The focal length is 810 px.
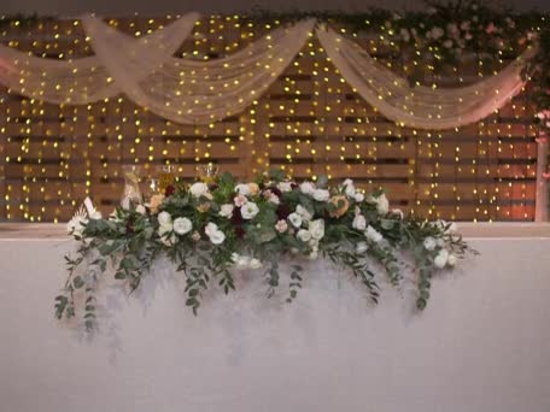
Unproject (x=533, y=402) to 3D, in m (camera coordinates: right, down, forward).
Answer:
(0.85, 0.65, 2.67)

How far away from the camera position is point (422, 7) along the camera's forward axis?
6.64 meters

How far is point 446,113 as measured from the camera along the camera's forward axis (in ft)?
19.6

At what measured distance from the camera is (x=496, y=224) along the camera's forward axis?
3456mm

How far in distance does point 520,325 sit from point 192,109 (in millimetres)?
3566

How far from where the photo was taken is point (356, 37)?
6429 millimetres

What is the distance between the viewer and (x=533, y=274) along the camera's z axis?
266 centimetres

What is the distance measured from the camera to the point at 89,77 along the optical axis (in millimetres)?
5736

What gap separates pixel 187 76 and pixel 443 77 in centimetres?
218

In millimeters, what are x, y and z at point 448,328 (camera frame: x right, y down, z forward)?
(560, 396, 2627)

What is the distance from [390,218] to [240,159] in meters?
4.08

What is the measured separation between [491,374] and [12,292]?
157 cm

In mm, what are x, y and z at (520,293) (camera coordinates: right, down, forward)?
(798, 285, 2648)

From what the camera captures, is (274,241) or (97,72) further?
(97,72)

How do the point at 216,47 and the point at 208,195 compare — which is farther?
the point at 216,47

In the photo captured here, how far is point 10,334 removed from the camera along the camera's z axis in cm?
255

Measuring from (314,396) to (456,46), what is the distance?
4.14 meters

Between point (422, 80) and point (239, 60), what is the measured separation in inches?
62.9

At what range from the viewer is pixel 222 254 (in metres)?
2.44

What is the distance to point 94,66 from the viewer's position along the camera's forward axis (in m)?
5.71
